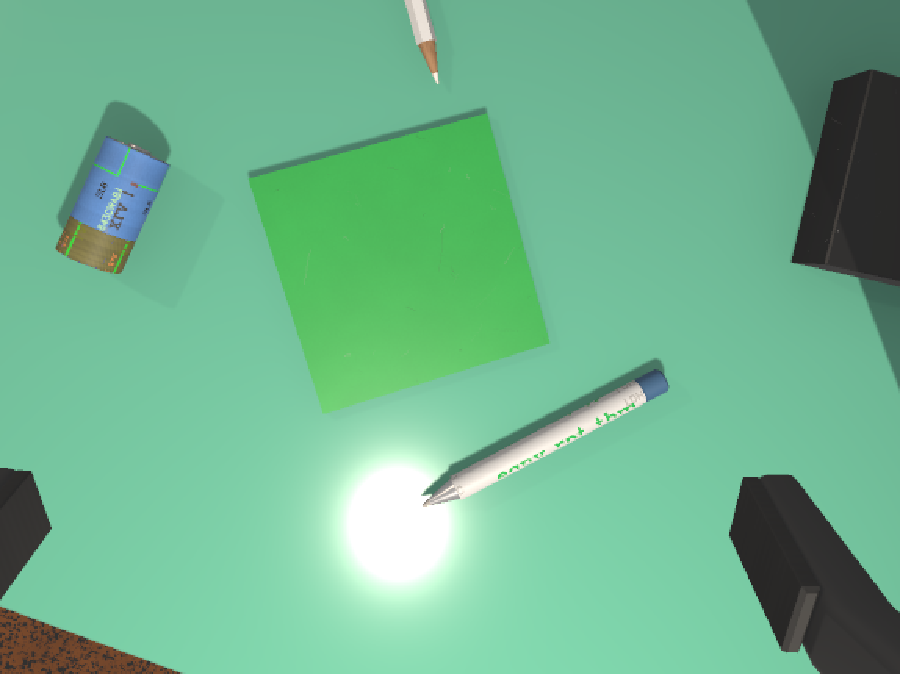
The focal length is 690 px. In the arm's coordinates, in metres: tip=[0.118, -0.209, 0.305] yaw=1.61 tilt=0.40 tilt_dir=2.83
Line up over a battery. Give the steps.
Battery: at (113, 205)
Where the gripper would land: (369, 318)
Offset right in the image ≈ -0.100 m
Offset up in the image ≈ 0.048 m
Image right, in the arm's axes = (cos(yaw), sin(yaw)) = (cos(1.61), sin(1.61)) = (-0.039, 0.999)
Image up, in the arm's axes = (-sin(yaw), cos(yaw)) = (-0.999, -0.039)
Move = offset right × image right + offset up × image up = -0.100 × (-0.039, 0.999) + 0.048 × (-0.999, -0.039) = (-0.044, -0.102) m
New position = tip + move = (0.118, -0.209) + (-0.044, -0.102) = (0.074, -0.311) m
Length of the move = √((-0.044)² + (-0.102)²) = 0.111 m
Lined up already (within 0.02 m)? 0.111 ≥ 0.02, so no
